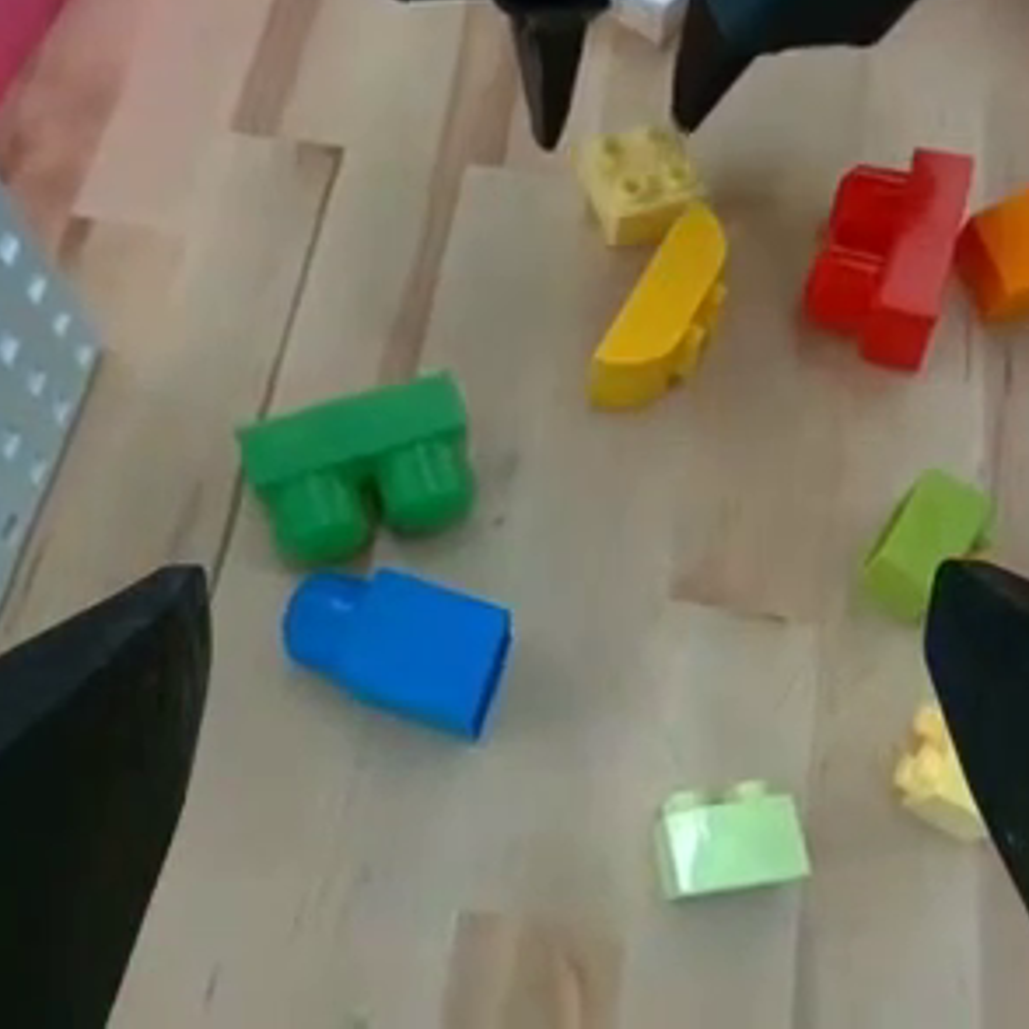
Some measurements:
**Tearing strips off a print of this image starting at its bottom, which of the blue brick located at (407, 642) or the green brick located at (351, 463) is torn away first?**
The blue brick.

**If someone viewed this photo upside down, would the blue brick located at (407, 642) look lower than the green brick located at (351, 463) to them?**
No.

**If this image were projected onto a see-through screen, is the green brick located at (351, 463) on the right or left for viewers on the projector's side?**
Left.

